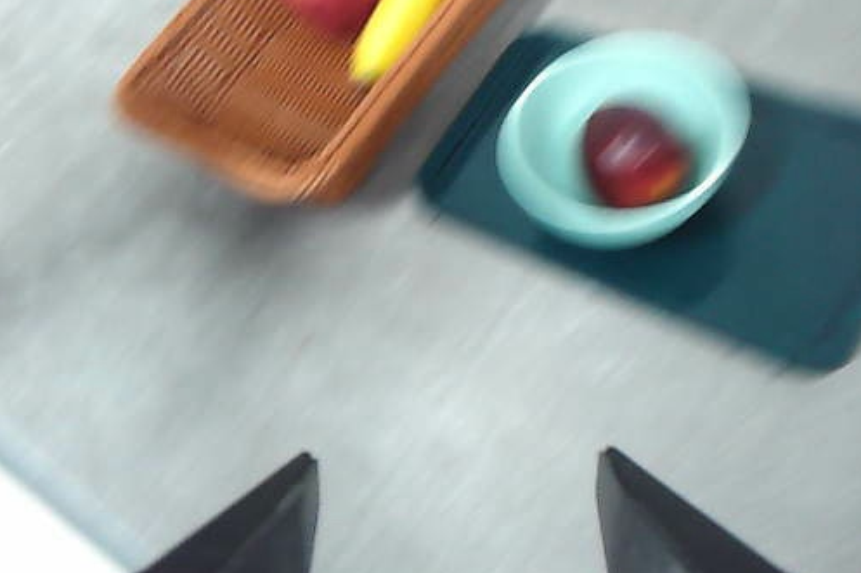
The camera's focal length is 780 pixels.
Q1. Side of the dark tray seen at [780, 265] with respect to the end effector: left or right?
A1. right

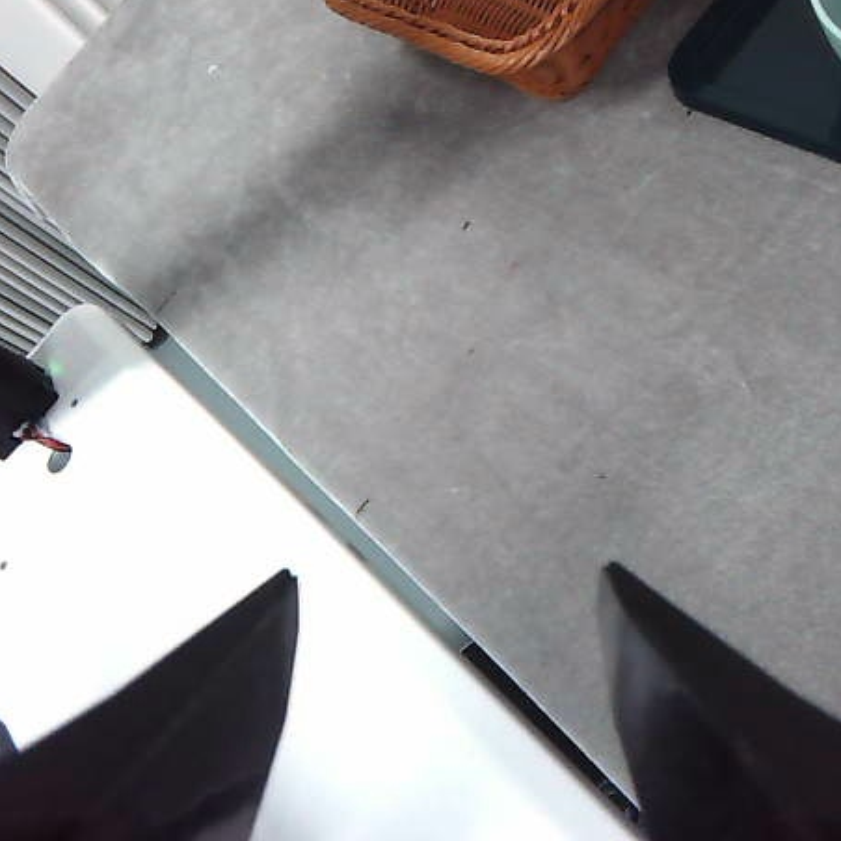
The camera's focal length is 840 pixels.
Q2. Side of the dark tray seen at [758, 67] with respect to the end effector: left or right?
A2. right

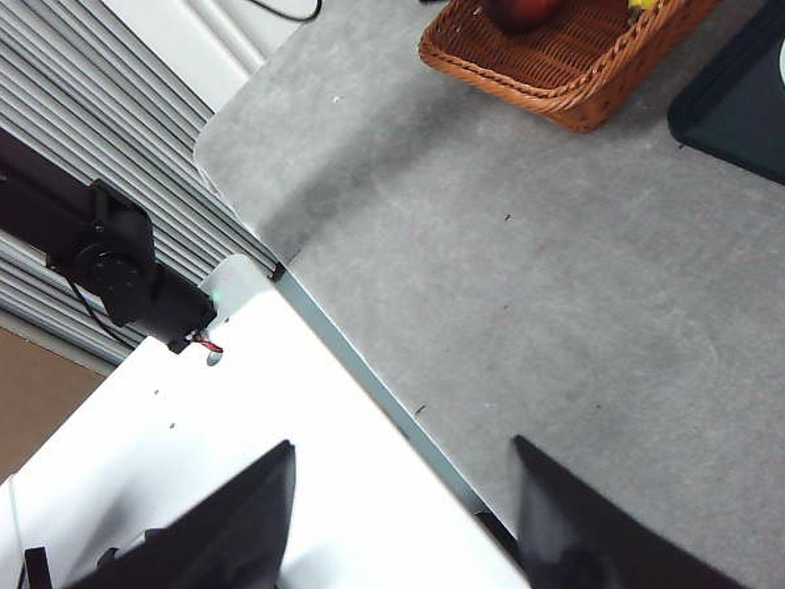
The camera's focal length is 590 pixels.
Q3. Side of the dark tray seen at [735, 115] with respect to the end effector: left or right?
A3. right

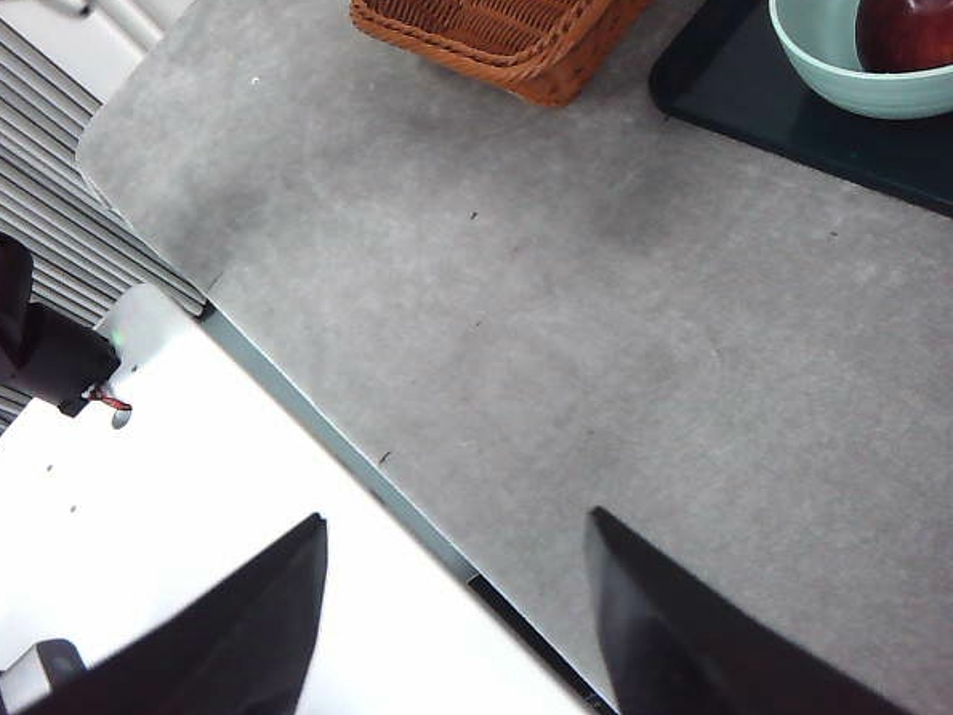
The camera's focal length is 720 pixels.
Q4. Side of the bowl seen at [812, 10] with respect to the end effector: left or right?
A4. right

